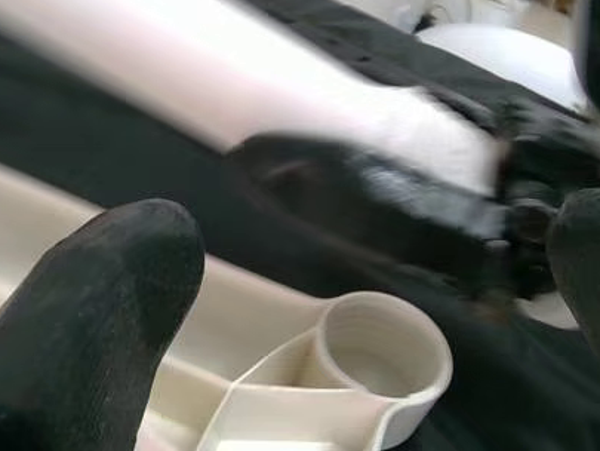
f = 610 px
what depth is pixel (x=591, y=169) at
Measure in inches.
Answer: Around 7.0 in
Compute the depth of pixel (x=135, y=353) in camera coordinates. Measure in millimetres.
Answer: Around 76 mm
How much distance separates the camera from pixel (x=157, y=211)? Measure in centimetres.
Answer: Around 9.0 cm
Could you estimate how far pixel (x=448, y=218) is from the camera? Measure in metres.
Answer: Around 0.156 m
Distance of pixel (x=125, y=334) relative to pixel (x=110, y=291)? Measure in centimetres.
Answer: Around 0.6 cm
